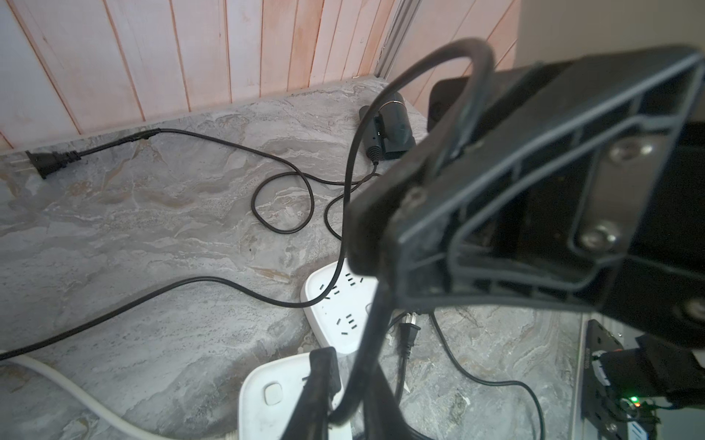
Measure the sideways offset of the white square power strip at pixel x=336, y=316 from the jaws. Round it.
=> 1 cm to the left
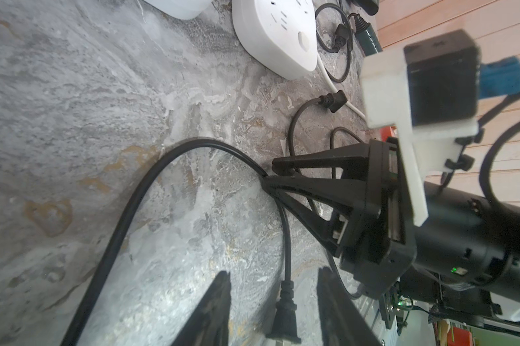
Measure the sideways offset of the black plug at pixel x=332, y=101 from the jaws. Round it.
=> 7 cm to the right
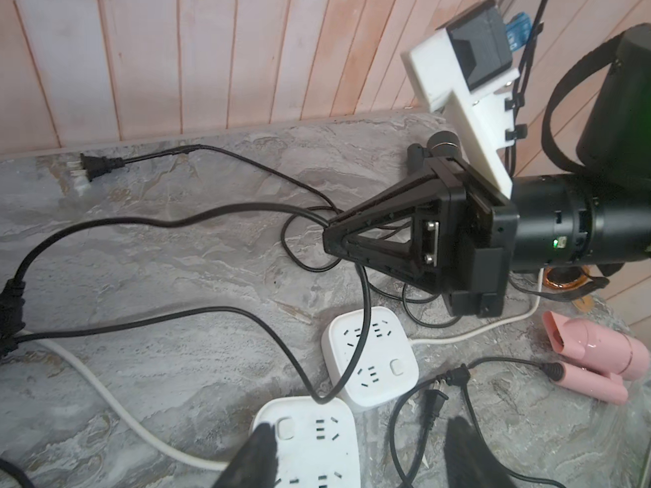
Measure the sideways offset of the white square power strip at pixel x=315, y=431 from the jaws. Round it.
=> 4 cm to the left
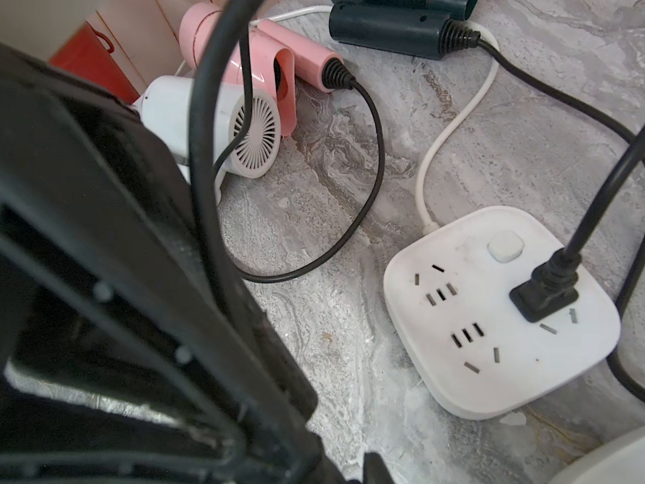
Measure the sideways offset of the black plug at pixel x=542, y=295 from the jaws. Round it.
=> 10 cm to the right
